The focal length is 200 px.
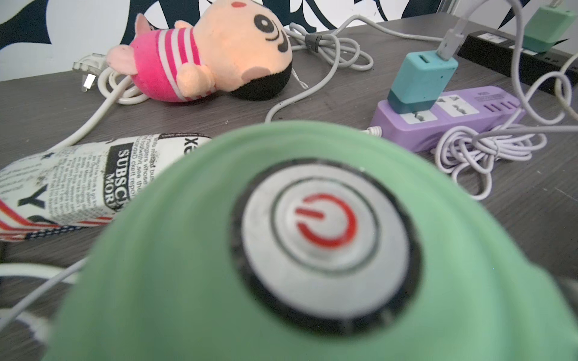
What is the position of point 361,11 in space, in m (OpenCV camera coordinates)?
(0.165, -0.374, 0.499)

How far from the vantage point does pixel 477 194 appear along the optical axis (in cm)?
18.0

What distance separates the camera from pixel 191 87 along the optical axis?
20.2 cm

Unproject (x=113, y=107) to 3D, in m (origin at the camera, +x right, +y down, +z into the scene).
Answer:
(-0.220, -0.075, 0.244)

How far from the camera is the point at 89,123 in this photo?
0.216 meters

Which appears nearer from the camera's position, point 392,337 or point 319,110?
point 392,337

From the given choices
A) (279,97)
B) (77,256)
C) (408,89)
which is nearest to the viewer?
(77,256)

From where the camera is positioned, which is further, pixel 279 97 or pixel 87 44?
pixel 87 44

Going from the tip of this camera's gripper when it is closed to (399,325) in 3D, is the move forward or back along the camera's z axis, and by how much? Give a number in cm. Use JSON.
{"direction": "back", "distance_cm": 3.0}

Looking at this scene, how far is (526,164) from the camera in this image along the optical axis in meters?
0.206

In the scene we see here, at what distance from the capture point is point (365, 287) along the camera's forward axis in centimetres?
11.0

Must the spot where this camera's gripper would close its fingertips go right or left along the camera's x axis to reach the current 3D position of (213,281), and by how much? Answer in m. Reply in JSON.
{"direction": "left", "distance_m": 0.034}

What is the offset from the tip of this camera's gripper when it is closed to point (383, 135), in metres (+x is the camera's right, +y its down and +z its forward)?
(0.089, -0.086, 0.107)

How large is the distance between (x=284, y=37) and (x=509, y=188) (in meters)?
0.261

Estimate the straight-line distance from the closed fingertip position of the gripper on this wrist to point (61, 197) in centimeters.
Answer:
15.2

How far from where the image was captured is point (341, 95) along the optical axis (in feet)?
0.910

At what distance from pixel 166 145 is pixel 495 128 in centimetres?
31.4

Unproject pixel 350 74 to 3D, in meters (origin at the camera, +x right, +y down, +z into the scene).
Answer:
(0.088, -0.146, 0.317)

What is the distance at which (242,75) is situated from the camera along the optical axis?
209mm

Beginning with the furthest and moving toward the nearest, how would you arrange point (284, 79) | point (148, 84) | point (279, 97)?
point (279, 97), point (284, 79), point (148, 84)

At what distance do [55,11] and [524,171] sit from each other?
0.610 m

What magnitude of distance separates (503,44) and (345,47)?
25.5 cm

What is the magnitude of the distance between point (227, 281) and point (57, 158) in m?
0.149

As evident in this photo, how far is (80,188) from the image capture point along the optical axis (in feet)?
0.418

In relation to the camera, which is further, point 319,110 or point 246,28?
point 319,110

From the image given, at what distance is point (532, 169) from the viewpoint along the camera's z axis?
0.201 metres
